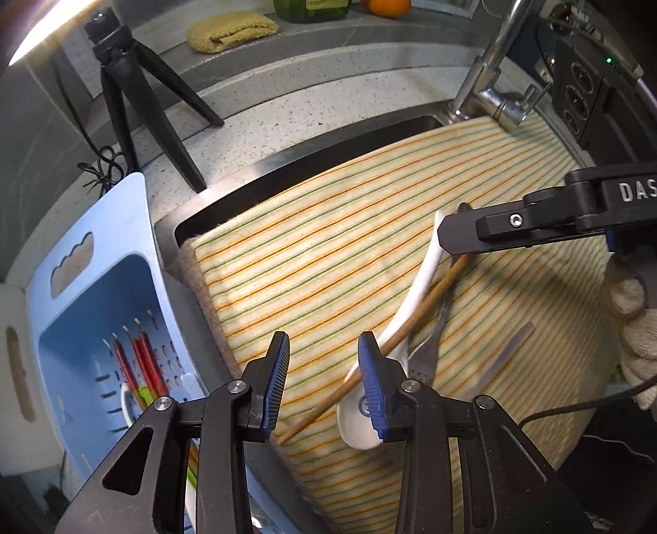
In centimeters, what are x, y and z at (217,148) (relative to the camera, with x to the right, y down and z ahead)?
(-11.8, -13.8, 23.8)

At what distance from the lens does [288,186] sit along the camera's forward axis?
8.78 inches

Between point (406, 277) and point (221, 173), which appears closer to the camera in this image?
point (406, 277)

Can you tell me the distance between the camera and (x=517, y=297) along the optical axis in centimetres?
16.7

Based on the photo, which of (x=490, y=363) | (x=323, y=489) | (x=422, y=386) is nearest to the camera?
(x=422, y=386)

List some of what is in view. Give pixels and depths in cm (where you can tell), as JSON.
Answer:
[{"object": "metal fork", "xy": [431, 349], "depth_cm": 15.6}, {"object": "clear plastic spoon", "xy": [505, 357]}, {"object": "blue slotted basket", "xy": [103, 329]}, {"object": "white ceramic spoon", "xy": [411, 304], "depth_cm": 15.2}, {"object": "black tripod", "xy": [136, 103]}, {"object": "striped cloth", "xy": [329, 247], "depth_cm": 17.1}]

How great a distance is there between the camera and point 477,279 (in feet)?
0.559

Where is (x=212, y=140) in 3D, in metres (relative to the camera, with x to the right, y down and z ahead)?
(-0.129, -0.153, 0.241)

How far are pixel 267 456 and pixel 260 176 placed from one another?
0.760 feet

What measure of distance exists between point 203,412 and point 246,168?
0.734ft

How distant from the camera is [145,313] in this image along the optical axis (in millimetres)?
174

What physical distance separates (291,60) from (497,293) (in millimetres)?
326

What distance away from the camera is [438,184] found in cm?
19.0

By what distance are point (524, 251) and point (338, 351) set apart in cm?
18.8

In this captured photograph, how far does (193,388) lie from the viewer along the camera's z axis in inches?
3.81

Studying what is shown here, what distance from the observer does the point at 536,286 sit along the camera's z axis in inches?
6.66

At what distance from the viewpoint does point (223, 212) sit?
215 mm

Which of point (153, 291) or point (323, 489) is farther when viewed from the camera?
point (153, 291)
